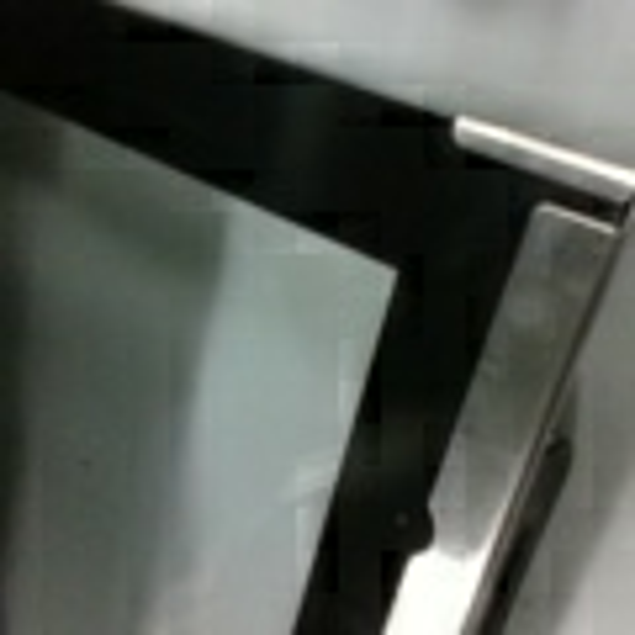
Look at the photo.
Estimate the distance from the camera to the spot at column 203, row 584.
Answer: About 22.7 cm from the camera.
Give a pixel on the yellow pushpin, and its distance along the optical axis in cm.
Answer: I can't tell, because I don't see any yellow pushpin.
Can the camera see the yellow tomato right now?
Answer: No.
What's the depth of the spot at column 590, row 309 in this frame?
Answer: 10.7 cm, roughly.
